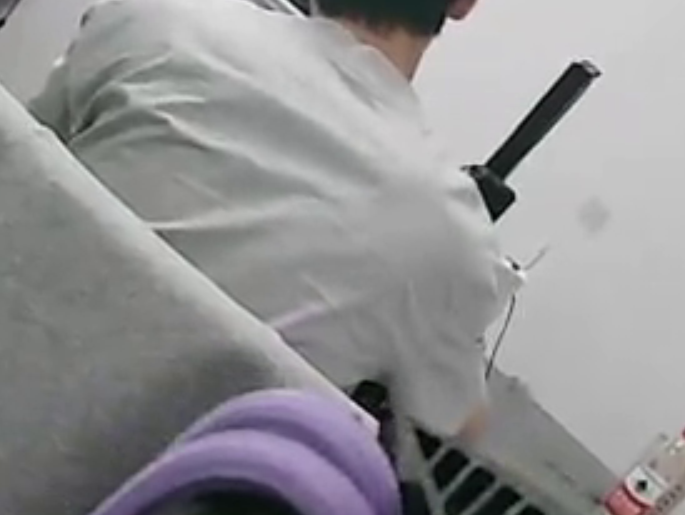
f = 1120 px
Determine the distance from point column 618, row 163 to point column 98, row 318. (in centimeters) Approximately 166 centimeters.
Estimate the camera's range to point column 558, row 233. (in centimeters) Approximately 212 centimeters.
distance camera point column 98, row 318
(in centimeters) Looks like 58 centimeters.
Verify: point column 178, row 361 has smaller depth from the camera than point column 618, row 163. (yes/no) Yes.
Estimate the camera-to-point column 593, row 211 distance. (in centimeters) Roughly 210 centimeters.
